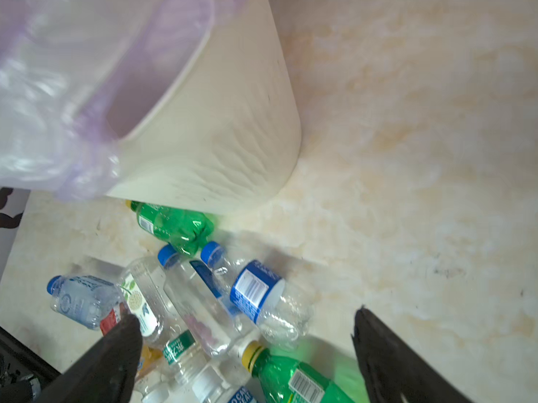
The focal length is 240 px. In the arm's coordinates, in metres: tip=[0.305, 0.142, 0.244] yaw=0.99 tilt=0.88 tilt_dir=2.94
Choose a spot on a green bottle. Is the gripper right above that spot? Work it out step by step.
Green bottle: at (298, 391)
Spot straight below the gripper: (322, 288)
Error right in the image ≈ -0.025 m
Error up in the image ≈ -0.084 m
Image right, in the arm's axes = (cos(yaw), sin(yaw)) = (cos(0.99), sin(0.99)) = (0.549, 0.836)
Image up, in the arm's axes = (-sin(yaw), cos(yaw)) = (-0.836, 0.549)
Move = error right × image right + error up × image up = -0.025 × (0.549, 0.836) + (-0.084) × (-0.836, 0.549) = (0.056, -0.067) m
Goal = tip + move = (0.305, 0.142) + (0.056, -0.067) = (0.361, 0.075) m
Distance to move = √(0.056² + (-0.067)²) = 0.087 m
Lined up (within 0.02 m)? 0.087 ≥ 0.02, so no
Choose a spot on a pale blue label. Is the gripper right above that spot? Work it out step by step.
Pale blue label: at (253, 287)
Spot straight below the gripper: (322, 288)
Error right in the image ≈ -0.069 m
Error up in the image ≈ 0.003 m
Image right, in the arm's axes = (cos(yaw), sin(yaw)) = (cos(0.99), sin(0.99)) = (0.549, 0.836)
Image up, in the arm's axes = (-sin(yaw), cos(yaw)) = (-0.836, 0.549)
Move = error right × image right + error up × image up = -0.069 × (0.549, 0.836) + 0.003 × (-0.836, 0.549) = (-0.040, -0.056) m
Goal = tip + move = (0.305, 0.142) + (-0.040, -0.056) = (0.265, 0.086) m
Distance to move = √((-0.040)² + (-0.056)²) = 0.069 m
Lined up (within 0.02 m)? 0.069 ≥ 0.02, so no
